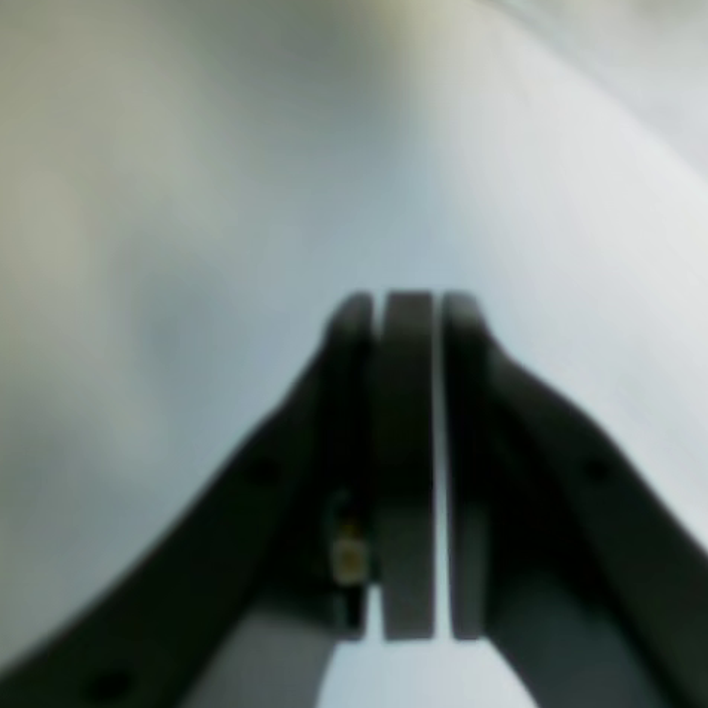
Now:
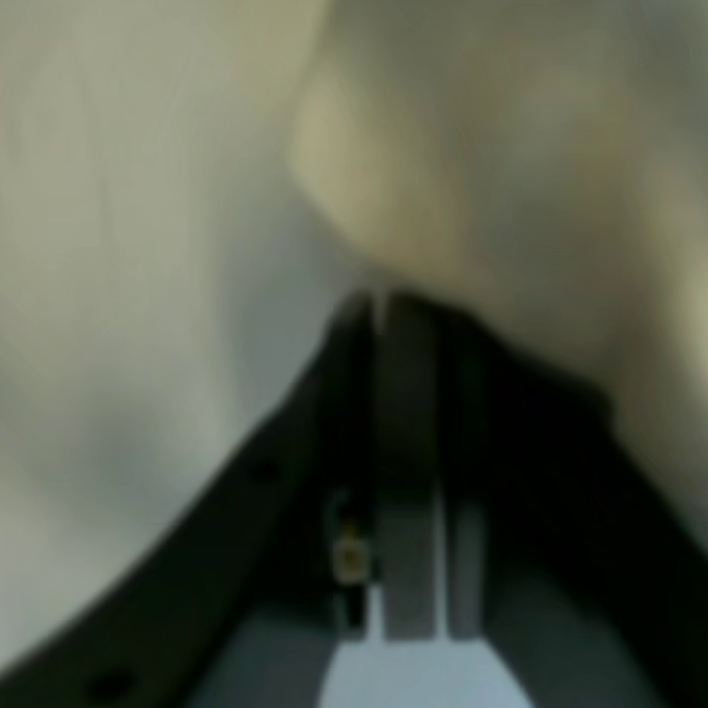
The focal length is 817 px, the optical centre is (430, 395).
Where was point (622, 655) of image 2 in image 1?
on the gripper
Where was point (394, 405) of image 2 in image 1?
on the gripper
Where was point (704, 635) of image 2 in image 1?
on the gripper
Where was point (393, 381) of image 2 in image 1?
on the gripper
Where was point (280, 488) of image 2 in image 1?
on the gripper
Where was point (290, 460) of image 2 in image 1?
on the gripper
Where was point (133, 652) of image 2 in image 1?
on the gripper
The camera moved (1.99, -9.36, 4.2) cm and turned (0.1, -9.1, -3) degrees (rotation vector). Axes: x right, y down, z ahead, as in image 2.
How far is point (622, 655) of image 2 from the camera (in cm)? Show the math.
Match in image 1: it moves with the camera, so can't triangulate
Estimated depth ≈ 6.4 cm
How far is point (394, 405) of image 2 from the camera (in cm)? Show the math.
Match in image 1: it moves with the camera, so can't triangulate
Estimated depth ≈ 9.3 cm
